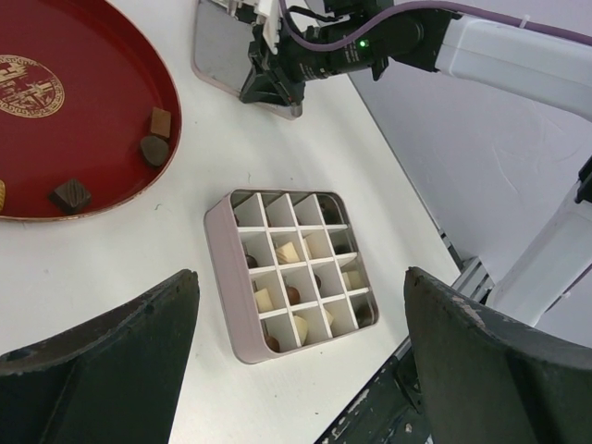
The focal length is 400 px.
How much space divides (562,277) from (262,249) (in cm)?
33.1

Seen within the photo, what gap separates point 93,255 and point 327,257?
25.8 cm

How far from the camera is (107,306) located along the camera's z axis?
0.362 meters

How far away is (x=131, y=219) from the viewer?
40.8cm

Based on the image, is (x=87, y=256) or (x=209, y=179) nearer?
(x=87, y=256)

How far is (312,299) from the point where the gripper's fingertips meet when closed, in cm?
31.4

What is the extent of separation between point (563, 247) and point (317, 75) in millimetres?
332

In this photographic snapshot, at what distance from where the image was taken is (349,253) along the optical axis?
1.684ft

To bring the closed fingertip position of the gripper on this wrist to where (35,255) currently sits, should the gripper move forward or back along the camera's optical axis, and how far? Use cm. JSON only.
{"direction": "forward", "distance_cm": 19.5}

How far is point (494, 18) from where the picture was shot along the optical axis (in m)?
0.375

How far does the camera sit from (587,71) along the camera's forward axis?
340mm

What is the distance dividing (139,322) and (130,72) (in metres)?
0.459

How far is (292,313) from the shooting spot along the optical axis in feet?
1.521

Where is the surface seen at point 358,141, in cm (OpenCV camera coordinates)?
(11.4, -14.6, 72.8)

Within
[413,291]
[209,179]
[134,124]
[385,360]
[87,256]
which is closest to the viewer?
[413,291]

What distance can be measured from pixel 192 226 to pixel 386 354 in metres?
0.322

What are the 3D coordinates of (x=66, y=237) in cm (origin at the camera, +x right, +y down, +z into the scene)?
(-20.8, 1.4, 36.5)

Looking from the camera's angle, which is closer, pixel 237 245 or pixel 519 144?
pixel 237 245

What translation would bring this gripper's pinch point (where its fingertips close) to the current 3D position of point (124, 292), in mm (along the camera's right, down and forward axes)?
(-162, 47, 227)

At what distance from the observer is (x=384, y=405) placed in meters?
0.516

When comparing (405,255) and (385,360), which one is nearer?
(385,360)

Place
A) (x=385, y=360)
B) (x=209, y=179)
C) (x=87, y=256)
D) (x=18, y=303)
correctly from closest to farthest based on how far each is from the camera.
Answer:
(x=18, y=303) < (x=87, y=256) < (x=209, y=179) < (x=385, y=360)

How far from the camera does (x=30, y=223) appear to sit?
1.150 ft

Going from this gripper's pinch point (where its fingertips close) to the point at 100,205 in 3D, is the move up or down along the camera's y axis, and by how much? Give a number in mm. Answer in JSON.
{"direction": "up", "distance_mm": 35}

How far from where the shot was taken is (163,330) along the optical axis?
110 millimetres

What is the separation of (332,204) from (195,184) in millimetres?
179

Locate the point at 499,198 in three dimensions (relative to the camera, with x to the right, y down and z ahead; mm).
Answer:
(402, -47, 780)
